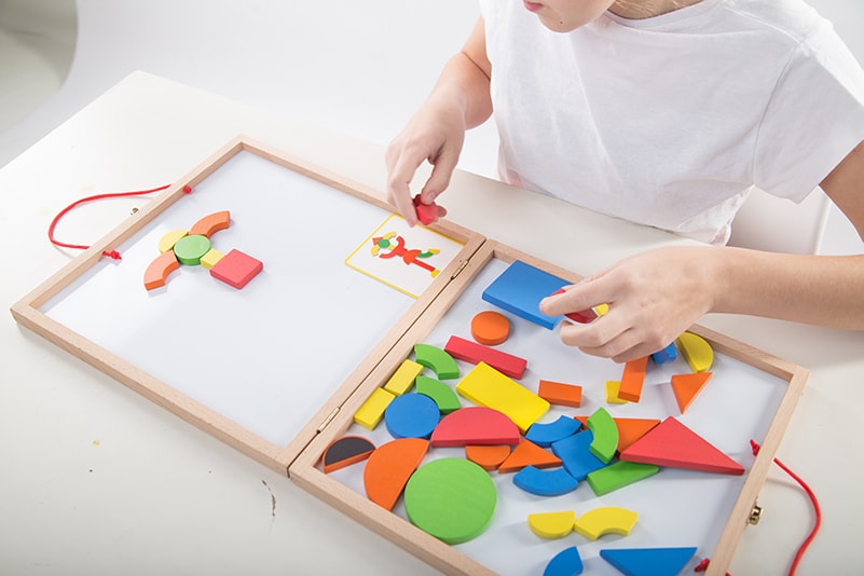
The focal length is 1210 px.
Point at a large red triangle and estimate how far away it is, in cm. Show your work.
Pixel: (680, 450)
Endpoints: (635, 441), (743, 468)
Apparent size = √((743 − 635)² + (468 − 441)²) = 111 px
Physical size ≈ 7.4 cm
Depth = focal length × physical size / apparent size = 1210 × 7.4 / 111 = 80.7 cm
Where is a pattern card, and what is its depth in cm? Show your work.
Pixel: (403, 255)
Endpoints: (345, 259), (457, 252)
Apparent size = √((457 − 345)² + (259 − 252)²) = 112 px
Physical size ≈ 8.8 cm
Depth = focal length × physical size / apparent size = 1210 × 8.8 / 112 = 95.1 cm
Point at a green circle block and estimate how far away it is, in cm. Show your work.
Pixel: (451, 499)
Endpoints: (405, 491), (494, 507)
Apparent size = √((494 − 405)² + (507 − 491)²) = 90 px
Physical size ≈ 5.9 cm
Depth = focal length × physical size / apparent size = 1210 × 5.9 / 90 = 79.3 cm
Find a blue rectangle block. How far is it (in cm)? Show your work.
Pixel: (524, 292)
Endpoints: (490, 284), (562, 316)
Apparent size = √((562 − 490)² + (316 − 284)²) = 79 px
Physical size ≈ 5.9 cm
Depth = focal length × physical size / apparent size = 1210 × 5.9 / 79 = 90.4 cm
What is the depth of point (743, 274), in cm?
84.8
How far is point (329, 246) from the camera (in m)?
0.955
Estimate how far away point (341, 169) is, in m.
1.026
